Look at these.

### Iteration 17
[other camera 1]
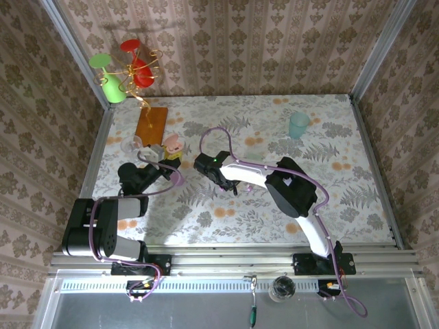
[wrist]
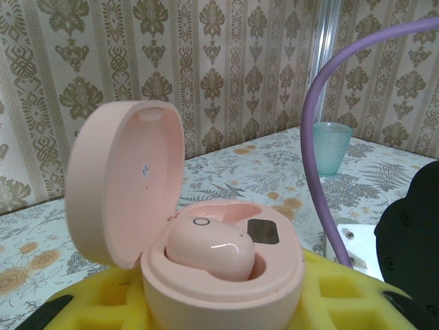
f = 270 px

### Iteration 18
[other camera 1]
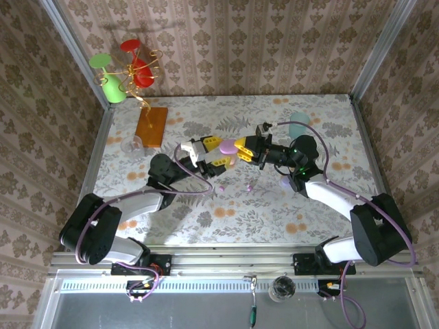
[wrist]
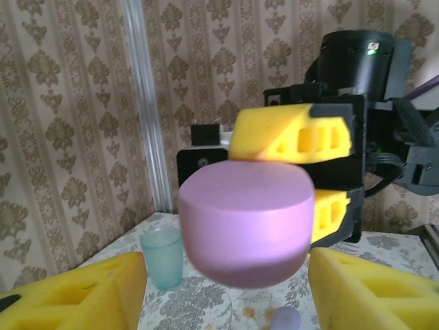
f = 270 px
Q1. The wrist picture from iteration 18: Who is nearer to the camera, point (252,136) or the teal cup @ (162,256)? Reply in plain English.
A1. I'd say point (252,136).

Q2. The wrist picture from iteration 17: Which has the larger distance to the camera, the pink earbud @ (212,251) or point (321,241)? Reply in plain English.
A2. Point (321,241) is the more distant one.

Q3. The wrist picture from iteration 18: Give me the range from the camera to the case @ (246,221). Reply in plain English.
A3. 2.4 inches or so.

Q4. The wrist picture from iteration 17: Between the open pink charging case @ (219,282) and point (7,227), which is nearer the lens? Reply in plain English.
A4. The closer one is the open pink charging case @ (219,282).

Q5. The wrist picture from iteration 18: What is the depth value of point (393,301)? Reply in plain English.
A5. 2.2 inches, roughly.

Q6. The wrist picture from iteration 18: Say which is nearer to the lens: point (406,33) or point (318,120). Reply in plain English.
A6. Point (318,120) is in front.

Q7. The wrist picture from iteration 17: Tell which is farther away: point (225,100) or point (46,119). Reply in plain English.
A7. That's point (225,100).

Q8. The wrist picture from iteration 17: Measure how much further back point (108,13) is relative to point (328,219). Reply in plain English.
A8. Just about 11.5 inches.

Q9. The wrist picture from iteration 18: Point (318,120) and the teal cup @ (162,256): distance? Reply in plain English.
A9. 16.5 inches or so.

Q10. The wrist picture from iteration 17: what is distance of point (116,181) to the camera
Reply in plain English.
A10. I'd estimate 2.6 inches.

